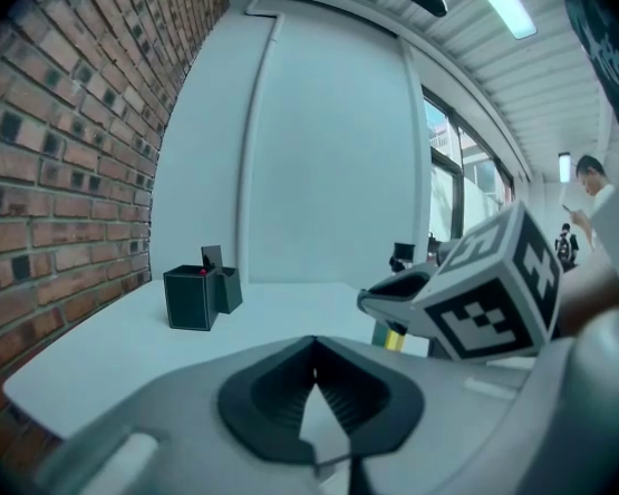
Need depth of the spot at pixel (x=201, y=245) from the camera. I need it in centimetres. About 57.4 cm
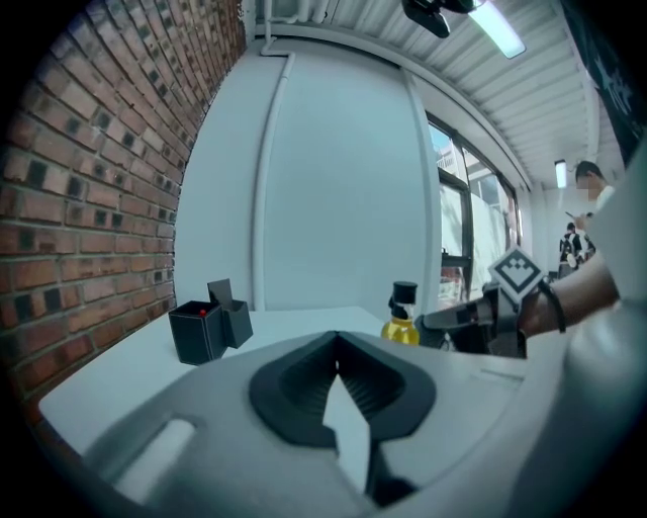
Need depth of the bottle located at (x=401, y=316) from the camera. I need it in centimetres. About 18.1 cm
